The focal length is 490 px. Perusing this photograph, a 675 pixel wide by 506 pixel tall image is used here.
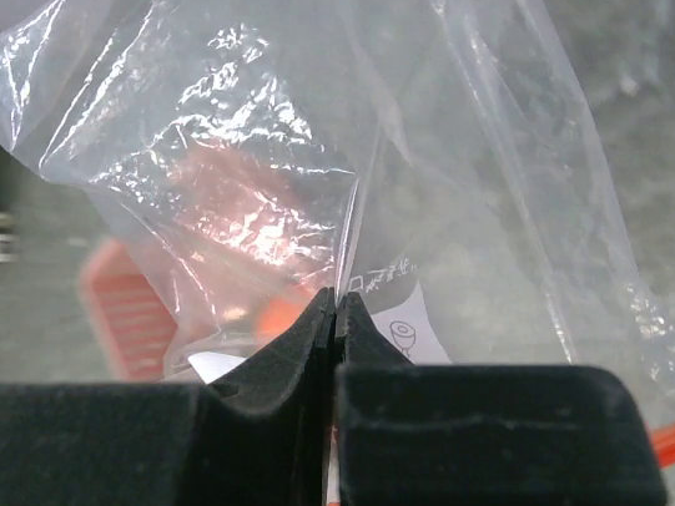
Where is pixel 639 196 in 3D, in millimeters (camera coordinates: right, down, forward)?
(205, -38, 321)

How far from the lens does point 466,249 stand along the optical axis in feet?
1.24

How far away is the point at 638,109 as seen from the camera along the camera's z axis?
32.2 cm

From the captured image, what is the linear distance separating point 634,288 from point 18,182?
28.35 inches

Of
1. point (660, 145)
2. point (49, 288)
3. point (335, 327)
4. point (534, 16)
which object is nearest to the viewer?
point (335, 327)

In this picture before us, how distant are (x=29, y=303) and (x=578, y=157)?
65.7 cm

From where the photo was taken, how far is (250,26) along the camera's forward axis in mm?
411

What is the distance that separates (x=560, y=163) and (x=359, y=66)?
7.08 inches

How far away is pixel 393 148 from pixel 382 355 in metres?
0.32

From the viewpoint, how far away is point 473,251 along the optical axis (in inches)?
14.75

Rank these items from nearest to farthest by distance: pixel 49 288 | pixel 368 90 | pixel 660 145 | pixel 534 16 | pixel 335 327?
1. pixel 335 327
2. pixel 660 145
3. pixel 534 16
4. pixel 368 90
5. pixel 49 288

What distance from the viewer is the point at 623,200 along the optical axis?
12.82 inches

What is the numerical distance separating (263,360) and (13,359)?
27.98 inches

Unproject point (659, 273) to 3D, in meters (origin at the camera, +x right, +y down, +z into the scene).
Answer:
(0.214, 0.014, 0.315)

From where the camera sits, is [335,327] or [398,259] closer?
[335,327]

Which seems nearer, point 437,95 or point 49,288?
point 437,95

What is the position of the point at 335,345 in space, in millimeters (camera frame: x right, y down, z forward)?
(0, 19, 103)

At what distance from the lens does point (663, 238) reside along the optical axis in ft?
1.03

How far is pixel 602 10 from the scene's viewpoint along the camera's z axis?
333 millimetres

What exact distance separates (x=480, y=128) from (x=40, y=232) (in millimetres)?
559

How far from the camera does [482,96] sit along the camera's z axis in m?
0.37

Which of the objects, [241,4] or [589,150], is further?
[241,4]

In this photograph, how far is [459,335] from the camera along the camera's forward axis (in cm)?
37.6
